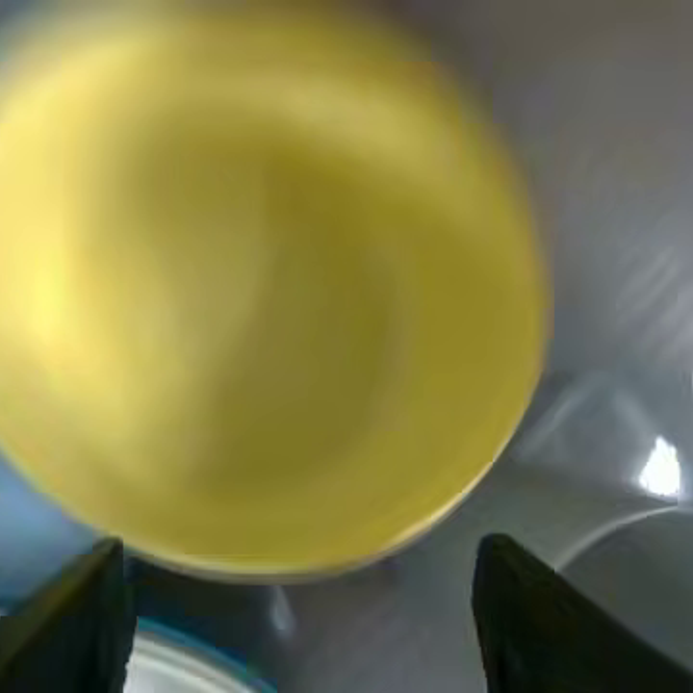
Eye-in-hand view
I need the distance from the fingertips to the pale grey cup at (684, 597). I need it in mm. Just the number.
202
Say whether the yellow bowl at (231, 289) is less than 70 millimetres from the pincer tips.
No
